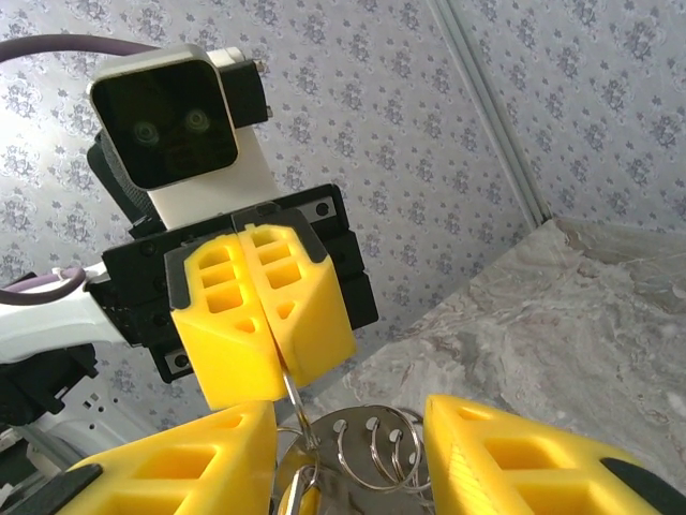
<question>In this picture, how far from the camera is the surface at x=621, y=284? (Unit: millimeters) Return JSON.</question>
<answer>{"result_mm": 614}</answer>
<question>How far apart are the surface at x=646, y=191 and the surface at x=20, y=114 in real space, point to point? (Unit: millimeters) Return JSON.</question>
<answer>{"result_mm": 983}</answer>
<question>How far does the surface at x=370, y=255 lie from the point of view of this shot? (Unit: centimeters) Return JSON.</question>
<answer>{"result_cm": 84.3}</answer>
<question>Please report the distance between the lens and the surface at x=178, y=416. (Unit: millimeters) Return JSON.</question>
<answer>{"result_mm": 796}</answer>
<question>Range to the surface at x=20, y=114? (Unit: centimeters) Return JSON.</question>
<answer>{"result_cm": 63.4}</answer>
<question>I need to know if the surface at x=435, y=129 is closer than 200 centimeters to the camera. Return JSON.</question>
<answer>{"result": true}</answer>
